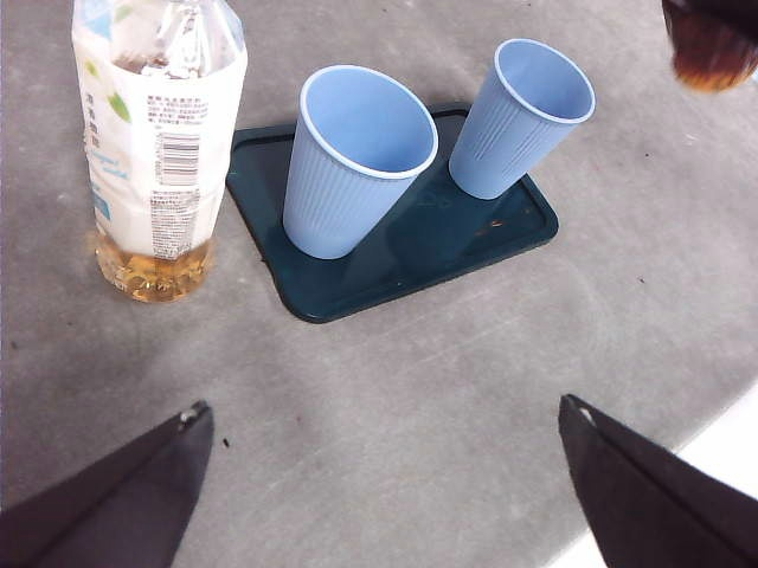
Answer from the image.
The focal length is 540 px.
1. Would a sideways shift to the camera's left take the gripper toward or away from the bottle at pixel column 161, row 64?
toward
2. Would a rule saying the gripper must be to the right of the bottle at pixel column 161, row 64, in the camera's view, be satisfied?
yes
